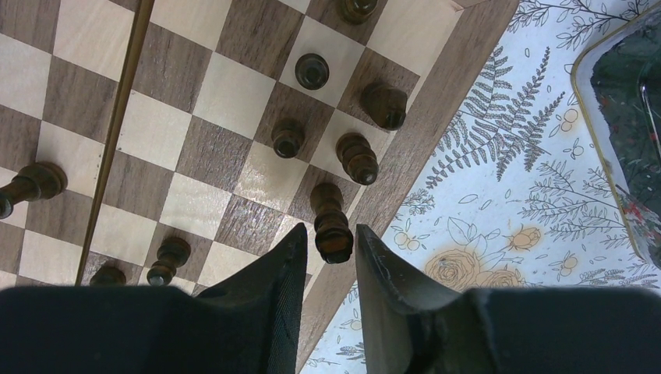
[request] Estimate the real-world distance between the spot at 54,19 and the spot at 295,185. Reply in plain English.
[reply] I get 12.3 cm.
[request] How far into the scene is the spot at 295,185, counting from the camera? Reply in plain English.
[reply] It's 17.5 cm away.
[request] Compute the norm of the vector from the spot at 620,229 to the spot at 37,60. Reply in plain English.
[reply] The distance is about 34.9 cm.
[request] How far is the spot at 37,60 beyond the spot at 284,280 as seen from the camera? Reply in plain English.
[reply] 5.9 cm.
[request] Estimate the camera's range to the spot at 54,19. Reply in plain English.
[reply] Maybe 13.8 cm.
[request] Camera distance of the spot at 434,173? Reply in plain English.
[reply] The camera is 20.6 cm from the spot at 434,173.
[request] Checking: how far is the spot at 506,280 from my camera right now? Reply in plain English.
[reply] Looks like 24.2 cm.
